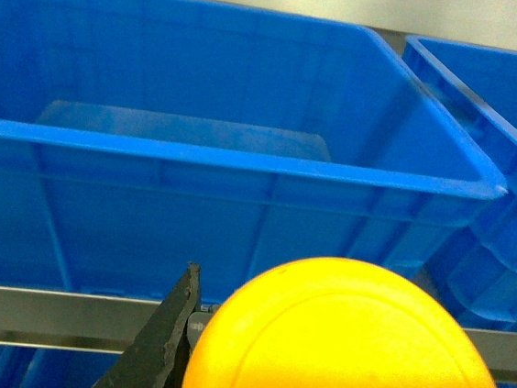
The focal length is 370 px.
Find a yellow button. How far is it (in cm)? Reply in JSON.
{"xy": [338, 340], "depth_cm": 6.6}
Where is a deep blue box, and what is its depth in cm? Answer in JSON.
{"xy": [206, 157], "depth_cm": 19.7}
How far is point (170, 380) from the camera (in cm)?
6.6
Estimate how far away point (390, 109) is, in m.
0.366
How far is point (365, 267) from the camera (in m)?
0.075
